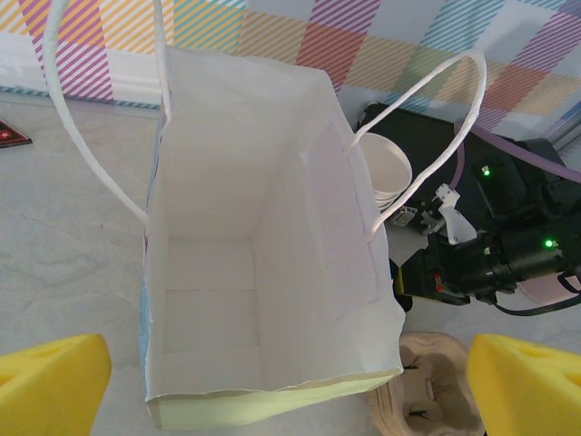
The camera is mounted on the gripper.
Point (x=164, y=390) further away than point (x=19, y=371)? -> Yes.
What's the camera depth reading for point (x=334, y=257) in centimeters? -> 23.3 cm.
In this picture, how far from the camera is point (x=295, y=226) in centimeters? -> 30.4 cm.
